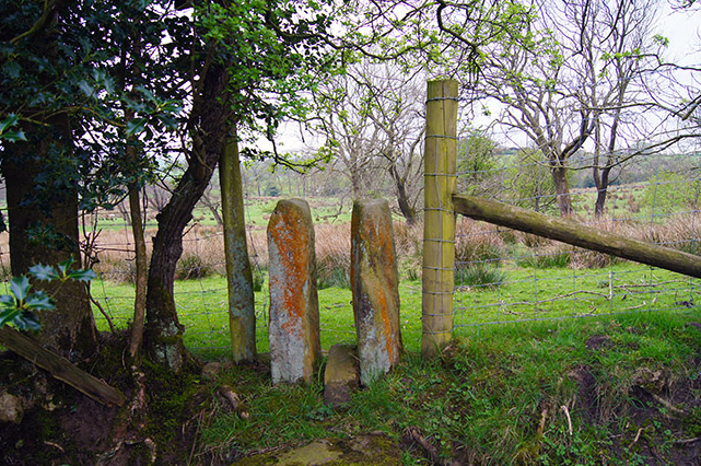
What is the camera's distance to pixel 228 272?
4.23 m

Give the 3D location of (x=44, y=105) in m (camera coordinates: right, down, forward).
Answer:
(-1.75, -0.73, 2.73)

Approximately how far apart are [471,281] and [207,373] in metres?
4.28

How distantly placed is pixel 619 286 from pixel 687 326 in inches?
69.4

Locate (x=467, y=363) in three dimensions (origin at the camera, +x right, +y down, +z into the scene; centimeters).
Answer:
(95, 107, 378)

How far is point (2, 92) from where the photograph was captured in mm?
2665

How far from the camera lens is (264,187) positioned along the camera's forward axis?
2357 centimetres

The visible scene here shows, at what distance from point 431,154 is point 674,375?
246 cm

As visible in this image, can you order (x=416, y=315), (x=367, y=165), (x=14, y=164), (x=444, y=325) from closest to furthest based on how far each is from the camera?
(x=14, y=164) < (x=444, y=325) < (x=416, y=315) < (x=367, y=165)

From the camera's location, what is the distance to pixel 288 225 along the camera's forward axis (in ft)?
12.5

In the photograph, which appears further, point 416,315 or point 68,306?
point 416,315

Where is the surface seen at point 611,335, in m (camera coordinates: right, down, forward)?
(2.14, 0.84, 3.77)

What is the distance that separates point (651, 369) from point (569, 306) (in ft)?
5.70

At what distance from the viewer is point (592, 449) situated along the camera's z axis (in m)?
3.19

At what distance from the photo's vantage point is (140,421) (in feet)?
11.4

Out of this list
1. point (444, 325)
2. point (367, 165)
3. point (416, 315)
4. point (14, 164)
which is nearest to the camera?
point (14, 164)

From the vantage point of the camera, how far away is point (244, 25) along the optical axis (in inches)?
118

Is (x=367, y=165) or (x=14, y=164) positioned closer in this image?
(x=14, y=164)

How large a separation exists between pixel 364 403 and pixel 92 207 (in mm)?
2374

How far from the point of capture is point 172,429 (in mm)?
3582

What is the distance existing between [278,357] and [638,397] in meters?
2.78

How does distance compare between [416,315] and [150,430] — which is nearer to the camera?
[150,430]

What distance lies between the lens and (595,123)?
1514 cm
